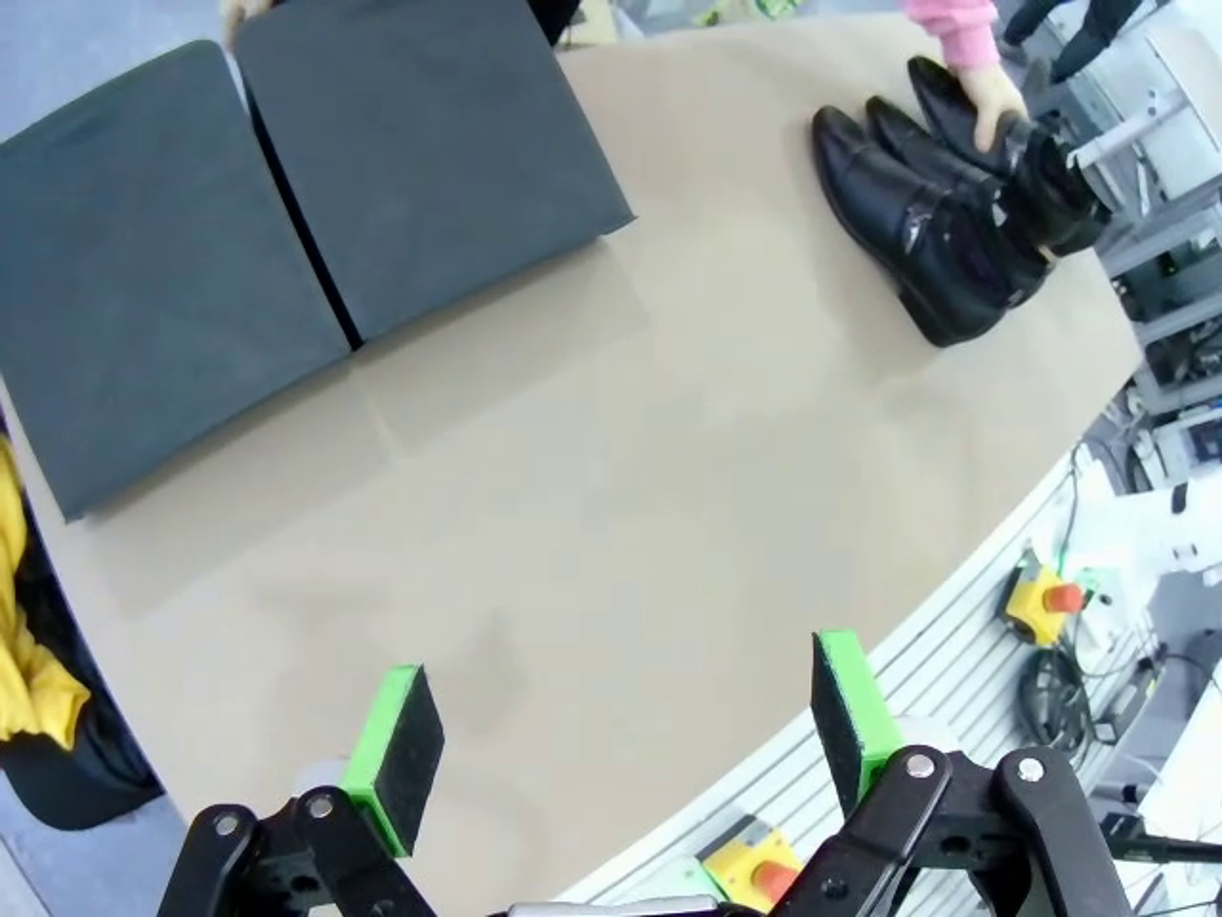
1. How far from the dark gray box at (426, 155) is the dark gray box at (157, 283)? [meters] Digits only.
0.19
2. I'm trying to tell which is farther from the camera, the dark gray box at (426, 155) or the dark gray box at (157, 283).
dark gray box at (426, 155)
